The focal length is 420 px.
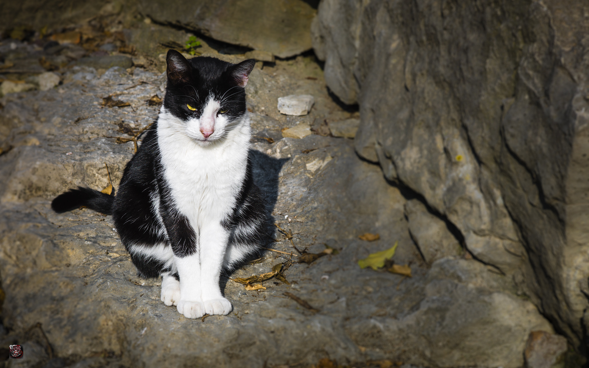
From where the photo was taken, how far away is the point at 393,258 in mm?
2943

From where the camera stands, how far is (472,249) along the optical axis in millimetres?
2504

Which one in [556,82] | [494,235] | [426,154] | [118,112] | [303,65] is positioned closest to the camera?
[556,82]

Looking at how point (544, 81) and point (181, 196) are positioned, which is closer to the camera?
point (544, 81)

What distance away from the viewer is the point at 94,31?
246 inches

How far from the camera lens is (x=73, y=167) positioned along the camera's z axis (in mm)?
3832

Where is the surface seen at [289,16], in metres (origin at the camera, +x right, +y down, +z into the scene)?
(-0.07, -2.17, 5.49)

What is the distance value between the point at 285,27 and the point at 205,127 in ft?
11.5

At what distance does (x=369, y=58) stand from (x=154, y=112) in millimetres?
2521

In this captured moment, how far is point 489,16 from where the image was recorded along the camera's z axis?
2432 millimetres

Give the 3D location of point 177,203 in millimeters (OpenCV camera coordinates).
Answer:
(-716, 121, 2600)

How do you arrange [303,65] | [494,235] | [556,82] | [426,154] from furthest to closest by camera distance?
[303,65]
[426,154]
[494,235]
[556,82]

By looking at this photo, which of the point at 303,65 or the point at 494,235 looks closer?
the point at 494,235

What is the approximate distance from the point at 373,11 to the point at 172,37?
296 centimetres

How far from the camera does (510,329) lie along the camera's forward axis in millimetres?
2291

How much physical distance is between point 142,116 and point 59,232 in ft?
6.50

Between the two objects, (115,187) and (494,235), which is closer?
(494,235)

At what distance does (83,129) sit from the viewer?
14.5 ft

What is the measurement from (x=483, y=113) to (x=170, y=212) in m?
1.96

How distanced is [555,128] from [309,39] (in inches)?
159

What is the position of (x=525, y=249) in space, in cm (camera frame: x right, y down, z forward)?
(126, 36, 232)

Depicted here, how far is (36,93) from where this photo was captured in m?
5.02

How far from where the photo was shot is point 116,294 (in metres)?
2.66
